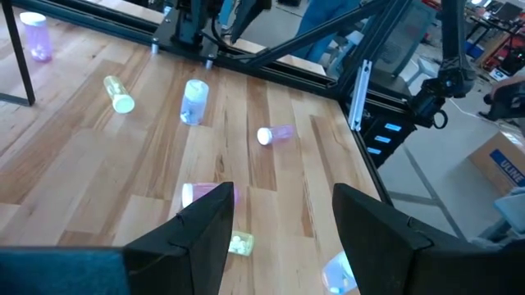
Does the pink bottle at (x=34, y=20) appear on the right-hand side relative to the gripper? no
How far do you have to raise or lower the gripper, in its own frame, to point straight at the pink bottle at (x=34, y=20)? 9.9 centimeters up
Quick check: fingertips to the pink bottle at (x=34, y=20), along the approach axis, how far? 29.6 centimeters
